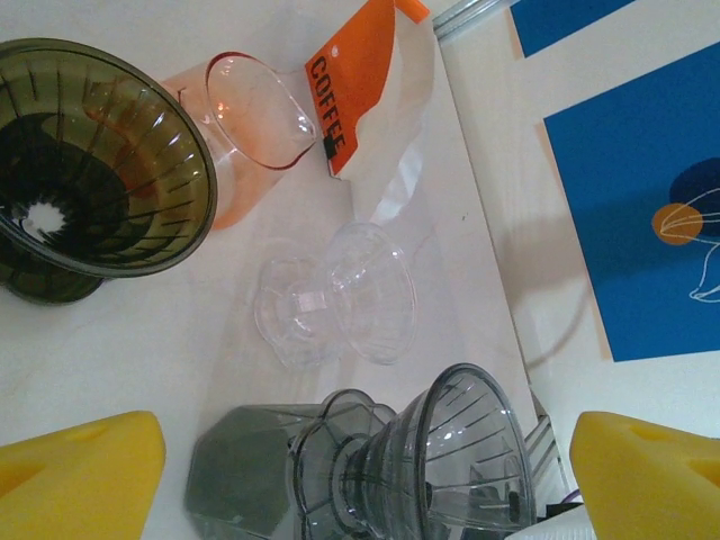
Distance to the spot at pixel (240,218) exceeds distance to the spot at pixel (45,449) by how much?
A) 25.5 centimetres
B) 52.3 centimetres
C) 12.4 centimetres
A) 25.5 centimetres
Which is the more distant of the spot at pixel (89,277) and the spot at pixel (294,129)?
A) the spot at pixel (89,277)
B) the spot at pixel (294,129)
B) the spot at pixel (294,129)
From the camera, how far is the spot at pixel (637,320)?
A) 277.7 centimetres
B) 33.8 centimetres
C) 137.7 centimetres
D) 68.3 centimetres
D) 68.3 centimetres
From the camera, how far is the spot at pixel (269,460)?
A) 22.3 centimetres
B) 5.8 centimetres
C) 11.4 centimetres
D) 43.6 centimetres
A) 22.3 centimetres
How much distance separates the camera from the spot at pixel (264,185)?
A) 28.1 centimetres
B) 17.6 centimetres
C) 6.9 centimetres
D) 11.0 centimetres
A) 28.1 centimetres
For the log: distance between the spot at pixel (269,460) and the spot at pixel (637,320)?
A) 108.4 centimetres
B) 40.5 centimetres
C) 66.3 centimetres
C) 66.3 centimetres
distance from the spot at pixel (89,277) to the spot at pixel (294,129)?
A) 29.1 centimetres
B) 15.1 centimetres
B) 15.1 centimetres
